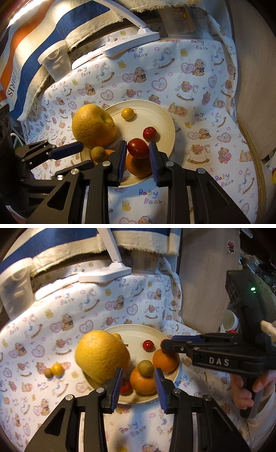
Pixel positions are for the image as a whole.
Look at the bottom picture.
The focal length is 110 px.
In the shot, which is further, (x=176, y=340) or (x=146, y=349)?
(x=146, y=349)

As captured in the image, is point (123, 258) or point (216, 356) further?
point (123, 258)

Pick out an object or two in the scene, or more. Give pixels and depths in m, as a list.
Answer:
- small tan fruit (48, 373): 0.161 m
- wooden board (204, 279): 0.238 m
- green-brown round fruit (146, 368): 0.139 m
- small red apple-like fruit (148, 345): 0.229 m
- cream plate (138, 333): 0.268 m
- bear-print cloth (103, 308): 0.224 m

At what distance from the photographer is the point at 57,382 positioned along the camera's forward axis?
0.166m

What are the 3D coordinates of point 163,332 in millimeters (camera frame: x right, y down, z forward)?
(87, -38, 350)

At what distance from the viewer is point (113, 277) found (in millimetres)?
189

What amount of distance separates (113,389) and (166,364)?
11.8 centimetres

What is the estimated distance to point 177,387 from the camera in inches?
7.09

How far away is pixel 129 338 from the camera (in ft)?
0.850

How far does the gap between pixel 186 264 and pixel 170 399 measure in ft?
1.266

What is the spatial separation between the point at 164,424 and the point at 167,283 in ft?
1.263

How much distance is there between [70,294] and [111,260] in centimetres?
19.6

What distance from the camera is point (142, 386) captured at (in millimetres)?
144

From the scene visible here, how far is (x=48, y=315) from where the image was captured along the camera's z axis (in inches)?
5.53

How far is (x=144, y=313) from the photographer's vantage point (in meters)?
0.301

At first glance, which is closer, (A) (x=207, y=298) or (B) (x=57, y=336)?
(B) (x=57, y=336)

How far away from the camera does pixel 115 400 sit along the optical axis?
0.246 feet

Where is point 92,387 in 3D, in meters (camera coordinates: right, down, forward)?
(-0.071, 0.070, 0.148)
